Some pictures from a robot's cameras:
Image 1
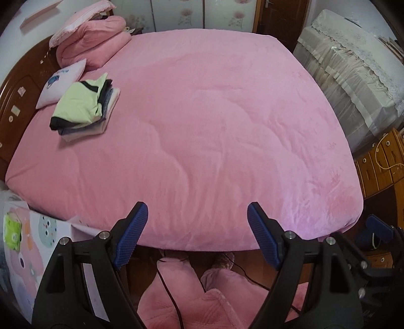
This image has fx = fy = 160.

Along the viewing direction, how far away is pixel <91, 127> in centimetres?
69.7 cm
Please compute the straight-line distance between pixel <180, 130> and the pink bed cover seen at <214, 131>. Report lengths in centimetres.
15.9 cm
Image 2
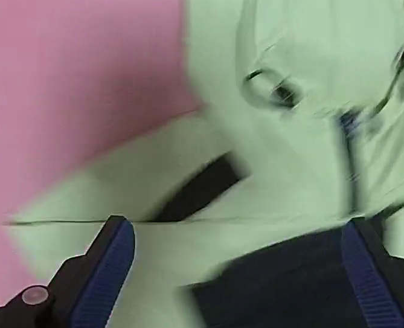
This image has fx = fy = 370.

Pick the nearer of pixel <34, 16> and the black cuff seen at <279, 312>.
pixel <34, 16>
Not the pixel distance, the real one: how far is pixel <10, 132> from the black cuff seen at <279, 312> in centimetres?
30.5 cm
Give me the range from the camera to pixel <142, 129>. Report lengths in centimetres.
29.4 cm
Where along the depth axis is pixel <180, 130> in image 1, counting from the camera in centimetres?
70.4 cm
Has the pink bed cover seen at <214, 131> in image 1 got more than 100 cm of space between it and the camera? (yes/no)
no
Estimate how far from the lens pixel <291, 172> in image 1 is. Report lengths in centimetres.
58.8 cm
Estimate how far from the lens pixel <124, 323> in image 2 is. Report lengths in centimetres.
34.8 cm
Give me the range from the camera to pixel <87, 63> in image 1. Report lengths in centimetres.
102.6 cm
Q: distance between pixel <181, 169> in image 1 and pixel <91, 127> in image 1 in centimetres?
58.3 cm
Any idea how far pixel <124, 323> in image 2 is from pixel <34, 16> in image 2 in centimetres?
29.5 cm
